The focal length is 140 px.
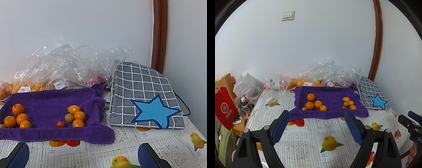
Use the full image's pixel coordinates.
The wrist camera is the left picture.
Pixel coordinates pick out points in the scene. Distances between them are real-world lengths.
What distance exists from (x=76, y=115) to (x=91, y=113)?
0.145 feet

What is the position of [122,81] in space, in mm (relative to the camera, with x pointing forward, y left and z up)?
(529, -71, 11)

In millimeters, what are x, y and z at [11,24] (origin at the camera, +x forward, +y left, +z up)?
(502, 387, 283)

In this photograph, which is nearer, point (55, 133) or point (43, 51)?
point (55, 133)

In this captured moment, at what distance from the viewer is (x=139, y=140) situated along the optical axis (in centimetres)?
34.2

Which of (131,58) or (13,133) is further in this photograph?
(131,58)

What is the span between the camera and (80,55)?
49.7cm

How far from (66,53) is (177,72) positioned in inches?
19.85

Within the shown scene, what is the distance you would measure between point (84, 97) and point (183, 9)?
557 millimetres

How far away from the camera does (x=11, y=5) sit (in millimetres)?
462

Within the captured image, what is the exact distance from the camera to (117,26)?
0.628m

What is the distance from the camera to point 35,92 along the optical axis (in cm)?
49.7

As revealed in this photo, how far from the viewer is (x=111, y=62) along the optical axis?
52.1cm

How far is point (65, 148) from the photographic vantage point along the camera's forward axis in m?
0.317

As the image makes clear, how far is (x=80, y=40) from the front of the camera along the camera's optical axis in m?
0.620

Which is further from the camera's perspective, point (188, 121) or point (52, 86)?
point (52, 86)

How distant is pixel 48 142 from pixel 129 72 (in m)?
0.397
